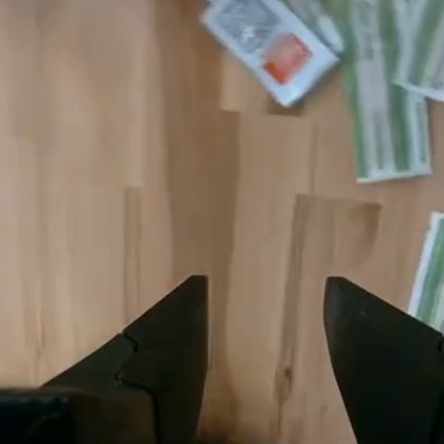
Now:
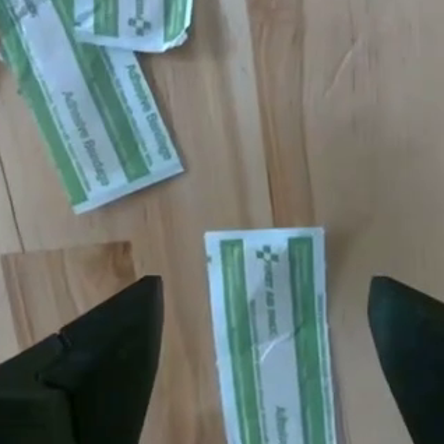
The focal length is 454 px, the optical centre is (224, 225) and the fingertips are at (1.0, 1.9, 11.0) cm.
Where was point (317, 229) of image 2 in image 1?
out of view
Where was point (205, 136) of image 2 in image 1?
out of view
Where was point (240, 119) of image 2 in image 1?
out of view
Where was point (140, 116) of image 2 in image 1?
[415, 135]
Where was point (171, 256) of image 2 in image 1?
[405, 221]
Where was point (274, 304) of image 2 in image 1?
out of view
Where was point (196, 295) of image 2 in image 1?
[413, 247]
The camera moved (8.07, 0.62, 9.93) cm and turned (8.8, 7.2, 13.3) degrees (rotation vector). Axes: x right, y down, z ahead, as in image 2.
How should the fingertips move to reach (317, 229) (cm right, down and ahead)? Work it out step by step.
Match in image 1: out of view, so can't triangulate
Estimated depth ≈ 13.4 cm
Right of the camera = (x - centre x) * depth / focal length = (317 - 224) * 13.4 / 454 = 2.7 cm
Down from the camera = (y - centre y) * depth / focal length = (229 - 225) * 13.4 / 454 = 0.1 cm
From the fingertips = (right, down, depth) - fingertips = (2.7, 0.1, 13.4) - (1.0, 1.9, 11.0) = (1.7, -1.8, 2.4) cm
Would closing now pinch that exact spot? no
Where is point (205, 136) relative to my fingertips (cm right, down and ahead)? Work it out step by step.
Match in image 1: out of view, so can't triangulate
Estimated depth ≈ 13.4 cm
Right of the camera = (x - centre x) * depth / focal length = (205 - 224) * 13.4 / 454 = -0.6 cm
Down from the camera = (y - centre y) * depth / focal length = (136 - 225) * 13.4 / 454 = -2.6 cm
From the fingertips = (right, down, depth) - fingertips = (-0.6, -2.6, 13.4) - (1.0, 1.9, 11.0) = (-1.6, -4.5, 2.4) cm
Would closing now pinch that exact spot? no
